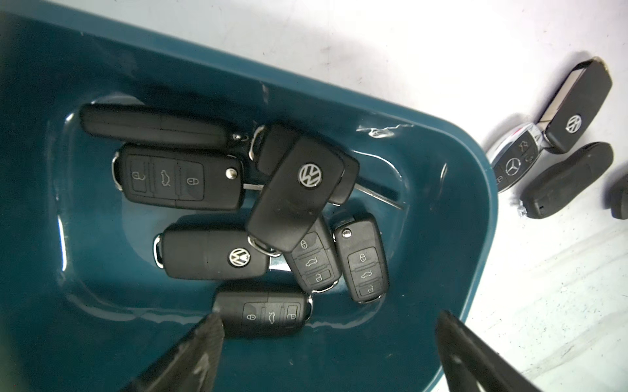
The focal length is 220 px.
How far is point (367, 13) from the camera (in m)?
0.135
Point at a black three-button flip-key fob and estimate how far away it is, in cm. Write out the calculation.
Location: (197, 253)
Edge pixels: (153, 249), (269, 259)
Size in the image = sqrt((269 - 153)^2 + (259 - 249)^2) = 116 px
Actual size ≈ 6.9 cm
Depth = focal length * actual size / size in the image = 220 * 6.9 / 116 = 13.1 cm
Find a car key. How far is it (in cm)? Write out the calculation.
Location: (356, 236)
Edge pixels: (341, 264), (384, 254)
Size in the image = sqrt((384 - 341)^2 + (264 - 254)^2) = 44 px
Actual size ≈ 3.1 cm
Depth = focal length * actual size / size in the image = 220 * 3.1 / 44 = 15.5 cm
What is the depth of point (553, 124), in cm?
16.5
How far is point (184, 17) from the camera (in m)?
0.118
